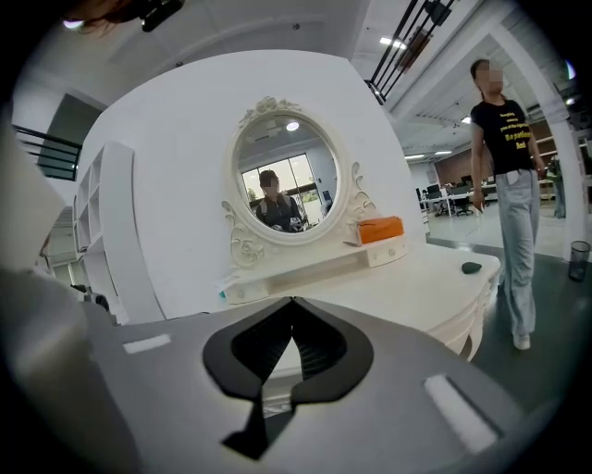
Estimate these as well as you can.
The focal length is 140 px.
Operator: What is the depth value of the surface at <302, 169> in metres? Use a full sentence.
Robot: The estimated depth of the surface at <302, 169> from the camera is 0.604 m.
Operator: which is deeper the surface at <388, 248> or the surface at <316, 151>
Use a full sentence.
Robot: Depth comparison of the surface at <388, 248> and the surface at <316, 151>: the farther is the surface at <316, 151>.
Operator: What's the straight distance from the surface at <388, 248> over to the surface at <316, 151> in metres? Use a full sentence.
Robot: The Euclidean distance from the surface at <388, 248> to the surface at <316, 151> measures 0.511 m.
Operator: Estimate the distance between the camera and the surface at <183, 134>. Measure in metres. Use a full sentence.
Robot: From the viewpoint of this photo, the surface at <183, 134> is 0.584 m away.
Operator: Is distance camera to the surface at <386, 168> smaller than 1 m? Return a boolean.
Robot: True
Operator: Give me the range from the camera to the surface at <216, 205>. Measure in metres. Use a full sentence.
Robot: The z-distance from the camera to the surface at <216, 205> is 0.610 m.
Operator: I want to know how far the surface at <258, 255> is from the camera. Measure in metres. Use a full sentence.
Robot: The camera's distance to the surface at <258, 255> comes out to 0.583 m.
